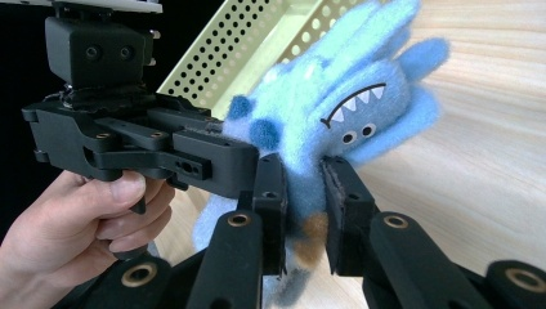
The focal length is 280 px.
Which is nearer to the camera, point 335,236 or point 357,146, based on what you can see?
point 335,236

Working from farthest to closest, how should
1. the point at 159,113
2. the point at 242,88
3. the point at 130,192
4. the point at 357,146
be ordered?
the point at 242,88, the point at 159,113, the point at 130,192, the point at 357,146

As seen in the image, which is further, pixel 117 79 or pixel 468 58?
pixel 468 58

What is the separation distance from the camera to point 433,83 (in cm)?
23.1

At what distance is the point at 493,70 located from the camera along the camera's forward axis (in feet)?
0.674

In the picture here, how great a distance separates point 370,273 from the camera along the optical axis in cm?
6.9

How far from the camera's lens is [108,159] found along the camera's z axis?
12.4 centimetres

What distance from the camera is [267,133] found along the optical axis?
0.102 metres

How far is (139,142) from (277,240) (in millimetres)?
85

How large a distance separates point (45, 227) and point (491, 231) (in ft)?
0.834

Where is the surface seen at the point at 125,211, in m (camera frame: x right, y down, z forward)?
(-0.094, 0.036, 0.179)

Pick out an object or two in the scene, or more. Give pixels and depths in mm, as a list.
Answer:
- fuzzy glove (334, 110): 90 mm

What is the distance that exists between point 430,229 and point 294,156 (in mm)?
142

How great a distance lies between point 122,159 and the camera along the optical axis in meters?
0.124

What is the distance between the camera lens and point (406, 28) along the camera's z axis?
88 millimetres

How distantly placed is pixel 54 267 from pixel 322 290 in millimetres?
180

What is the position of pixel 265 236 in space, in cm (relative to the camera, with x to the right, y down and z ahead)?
(-0.2, 2.1, 7.4)

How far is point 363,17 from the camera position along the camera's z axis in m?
0.095
